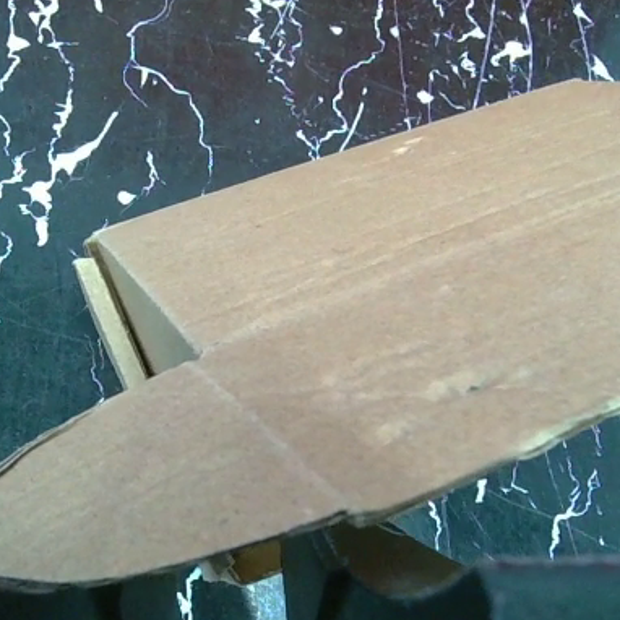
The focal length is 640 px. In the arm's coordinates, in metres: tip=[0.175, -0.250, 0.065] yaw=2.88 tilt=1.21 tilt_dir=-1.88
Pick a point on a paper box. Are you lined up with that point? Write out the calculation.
Paper box: at (375, 323)
Going straight down, the gripper lands at: (227, 453)
Gap right in the image ≈ 0.014 m
Gap up in the image ≈ 0.007 m
Image right, in the arm's axes = (cos(yaw), sin(yaw)) = (cos(2.88), sin(2.88)) = (-0.966, 0.259)
Image up, in the arm's axes = (-sin(yaw), cos(yaw)) = (-0.259, -0.966)
Move = gap right · image right + gap up · image up = 0.014 · (-0.966, 0.259) + 0.007 · (-0.259, -0.966) = (-0.015, -0.003) m
Target = tip + move = (0.175, -0.250) + (-0.015, -0.003) = (0.160, -0.253) m
Length of the move = √((-0.015)² + (-0.003)²) = 0.015 m
Lined up (within 0.02 m)? 0.015 < 0.02, so yes
